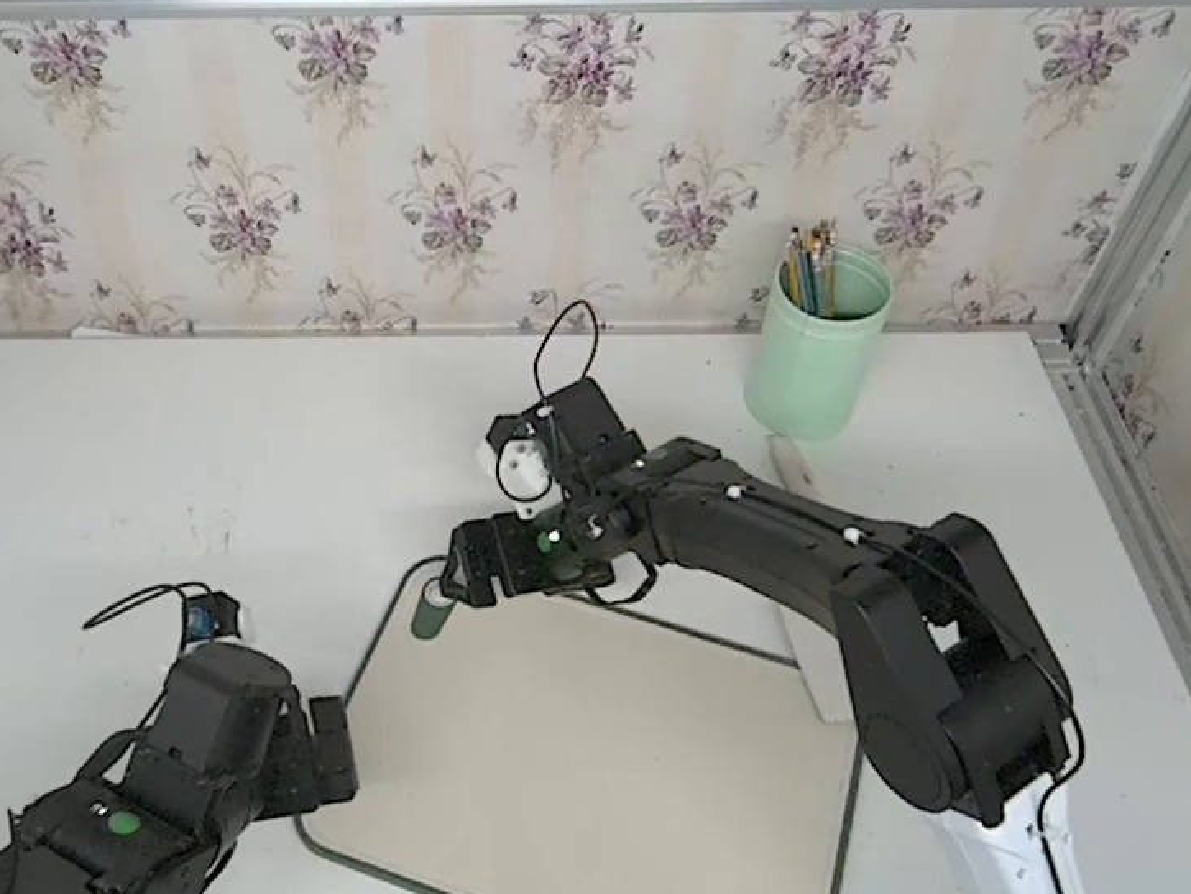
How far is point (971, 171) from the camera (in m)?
1.148
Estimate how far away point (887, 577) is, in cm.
61.9
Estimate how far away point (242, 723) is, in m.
0.654
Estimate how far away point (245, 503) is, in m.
1.096
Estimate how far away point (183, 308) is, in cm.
124.8
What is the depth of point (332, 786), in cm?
77.6
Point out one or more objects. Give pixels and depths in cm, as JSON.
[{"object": "utensils in cup", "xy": [810, 255], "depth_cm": 105.0}]
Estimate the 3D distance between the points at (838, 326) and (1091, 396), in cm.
36.4
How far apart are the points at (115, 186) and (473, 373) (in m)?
0.392
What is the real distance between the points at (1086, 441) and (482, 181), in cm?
63.9
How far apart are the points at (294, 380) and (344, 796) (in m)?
0.567
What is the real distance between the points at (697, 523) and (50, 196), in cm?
74.9
